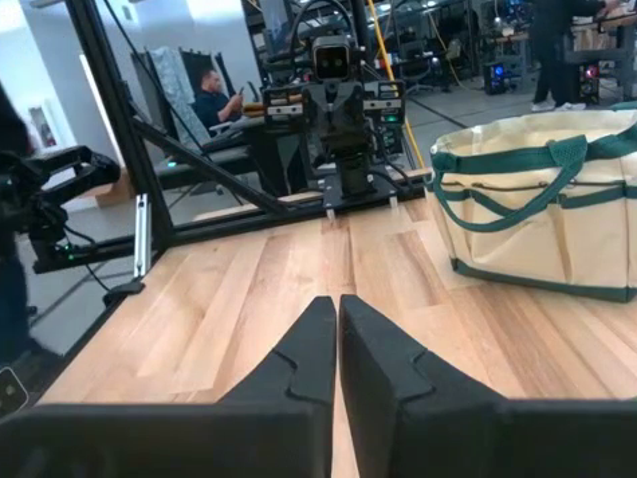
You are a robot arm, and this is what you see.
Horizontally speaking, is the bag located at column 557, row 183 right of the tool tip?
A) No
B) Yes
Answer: B)
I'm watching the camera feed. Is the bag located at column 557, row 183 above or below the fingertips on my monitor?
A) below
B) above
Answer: B)
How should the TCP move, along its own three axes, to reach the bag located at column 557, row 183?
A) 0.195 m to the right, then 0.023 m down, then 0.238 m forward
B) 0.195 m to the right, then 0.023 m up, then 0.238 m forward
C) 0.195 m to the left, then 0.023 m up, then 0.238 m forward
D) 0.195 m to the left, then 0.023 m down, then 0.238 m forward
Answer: A)
